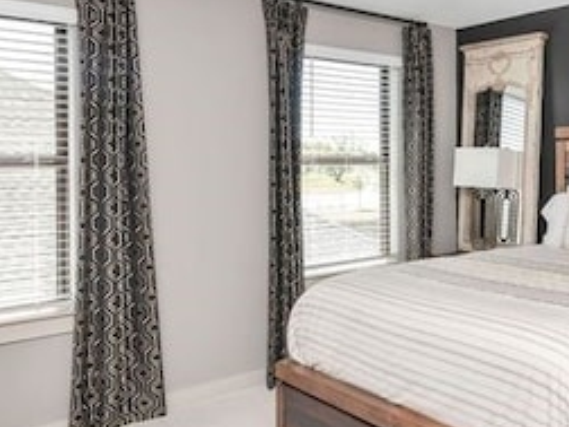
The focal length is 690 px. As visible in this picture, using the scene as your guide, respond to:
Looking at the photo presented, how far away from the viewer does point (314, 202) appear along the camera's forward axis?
4.57 meters

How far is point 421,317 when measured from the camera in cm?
248

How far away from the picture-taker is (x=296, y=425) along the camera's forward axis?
3.05 m

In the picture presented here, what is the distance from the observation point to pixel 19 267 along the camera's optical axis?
366 cm

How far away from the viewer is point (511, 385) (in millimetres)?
2060

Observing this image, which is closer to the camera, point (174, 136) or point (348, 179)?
point (174, 136)

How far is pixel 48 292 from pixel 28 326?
0.67ft

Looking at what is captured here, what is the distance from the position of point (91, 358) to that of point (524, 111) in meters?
3.05

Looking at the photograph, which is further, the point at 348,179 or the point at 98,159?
the point at 348,179

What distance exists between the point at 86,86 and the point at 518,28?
2.89 m

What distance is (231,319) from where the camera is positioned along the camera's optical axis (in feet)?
13.8

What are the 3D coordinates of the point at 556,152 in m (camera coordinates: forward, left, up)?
(4.32, -1.82, 0.40)

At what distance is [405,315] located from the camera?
2.55 metres

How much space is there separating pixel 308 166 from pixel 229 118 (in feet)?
2.19

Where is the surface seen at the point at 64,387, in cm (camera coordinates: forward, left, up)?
(372, 102, -83)

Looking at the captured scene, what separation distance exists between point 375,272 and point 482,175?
1637mm

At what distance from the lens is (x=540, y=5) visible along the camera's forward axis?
172 inches

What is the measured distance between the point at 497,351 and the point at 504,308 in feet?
0.89

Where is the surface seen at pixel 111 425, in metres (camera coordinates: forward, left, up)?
(3.75, 0.81, -1.04)

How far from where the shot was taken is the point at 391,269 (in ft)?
10.6

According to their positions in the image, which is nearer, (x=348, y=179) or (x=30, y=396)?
(x=30, y=396)
